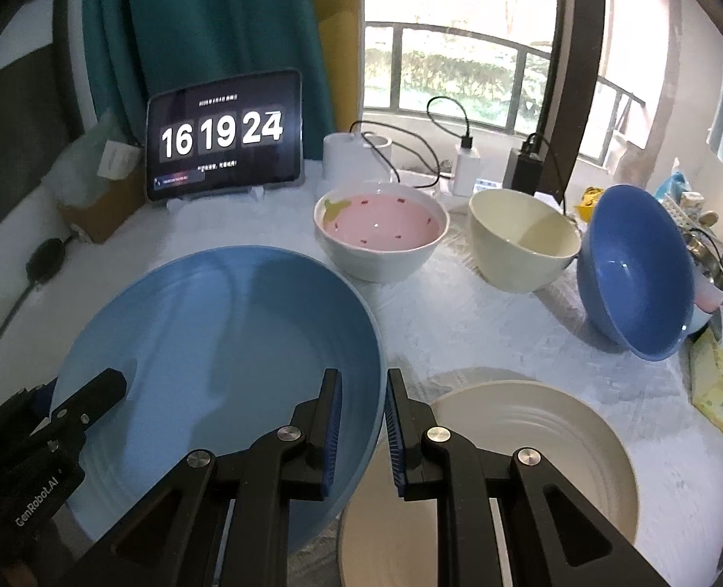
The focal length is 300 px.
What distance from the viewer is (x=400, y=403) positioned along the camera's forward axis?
9.3 centimetres

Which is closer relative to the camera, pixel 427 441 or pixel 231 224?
pixel 427 441

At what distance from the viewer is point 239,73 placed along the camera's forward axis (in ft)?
1.120

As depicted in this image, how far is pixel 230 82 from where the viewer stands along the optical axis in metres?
0.320

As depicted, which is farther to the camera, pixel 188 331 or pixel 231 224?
pixel 231 224

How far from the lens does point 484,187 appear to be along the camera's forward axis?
371 millimetres

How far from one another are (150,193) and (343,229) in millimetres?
317

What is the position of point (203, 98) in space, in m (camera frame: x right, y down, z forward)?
(-0.230, -0.286, 0.321)

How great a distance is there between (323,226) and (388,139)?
0.625ft

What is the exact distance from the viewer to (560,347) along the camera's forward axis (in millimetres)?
225

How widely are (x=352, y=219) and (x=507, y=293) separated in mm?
174

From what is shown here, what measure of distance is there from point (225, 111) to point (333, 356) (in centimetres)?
39.0

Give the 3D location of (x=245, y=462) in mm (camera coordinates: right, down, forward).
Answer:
(-30, 43, 63)

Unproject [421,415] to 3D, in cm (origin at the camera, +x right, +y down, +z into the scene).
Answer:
(1.9, 3.9, 8.9)

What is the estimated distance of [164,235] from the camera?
321 mm

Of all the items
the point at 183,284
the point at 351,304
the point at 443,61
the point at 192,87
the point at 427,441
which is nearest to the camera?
the point at 427,441

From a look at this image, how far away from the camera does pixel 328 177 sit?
1.258ft

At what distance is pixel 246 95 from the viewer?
1.088 feet

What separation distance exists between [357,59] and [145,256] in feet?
1.221

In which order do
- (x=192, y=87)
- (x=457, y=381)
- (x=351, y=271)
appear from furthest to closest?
(x=192, y=87) → (x=351, y=271) → (x=457, y=381)

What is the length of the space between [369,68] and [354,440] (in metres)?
1.978

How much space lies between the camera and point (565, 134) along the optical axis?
0.371 m

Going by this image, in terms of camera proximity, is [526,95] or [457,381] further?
[526,95]
